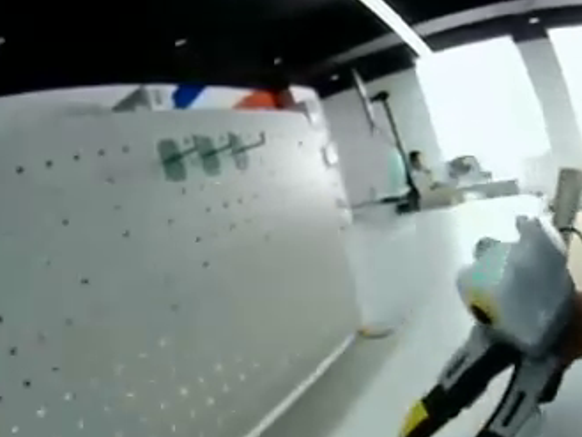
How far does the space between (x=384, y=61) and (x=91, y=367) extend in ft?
19.069

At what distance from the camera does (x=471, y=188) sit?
10.481 feet

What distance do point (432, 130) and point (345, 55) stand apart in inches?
61.20

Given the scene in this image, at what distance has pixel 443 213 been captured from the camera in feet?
5.614

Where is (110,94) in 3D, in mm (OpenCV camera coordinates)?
(-1541, -1194, 2992)

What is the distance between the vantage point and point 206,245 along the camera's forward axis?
14.77 inches

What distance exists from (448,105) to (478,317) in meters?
5.413

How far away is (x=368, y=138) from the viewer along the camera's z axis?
500.1 cm

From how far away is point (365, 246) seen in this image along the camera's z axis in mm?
1363

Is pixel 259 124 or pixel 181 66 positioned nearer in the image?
pixel 259 124

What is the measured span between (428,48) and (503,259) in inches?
221.53

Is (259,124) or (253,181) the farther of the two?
(259,124)

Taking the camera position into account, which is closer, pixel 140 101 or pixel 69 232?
pixel 69 232

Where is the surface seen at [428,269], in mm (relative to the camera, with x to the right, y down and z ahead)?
(335, 109, 863)

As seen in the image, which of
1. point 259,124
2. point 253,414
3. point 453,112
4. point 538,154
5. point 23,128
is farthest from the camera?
point 453,112

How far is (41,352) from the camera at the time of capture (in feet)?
0.717

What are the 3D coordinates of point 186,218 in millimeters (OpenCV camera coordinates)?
(-102, -2, 361)

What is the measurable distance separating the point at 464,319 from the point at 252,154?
1.327 ft

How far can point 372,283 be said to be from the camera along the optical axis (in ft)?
2.872

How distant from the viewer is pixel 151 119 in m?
0.351

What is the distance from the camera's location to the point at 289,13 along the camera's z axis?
3.474 m

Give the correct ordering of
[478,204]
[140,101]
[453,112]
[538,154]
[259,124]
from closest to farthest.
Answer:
[259,124]
[478,204]
[140,101]
[538,154]
[453,112]

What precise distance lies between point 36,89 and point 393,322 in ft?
10.014
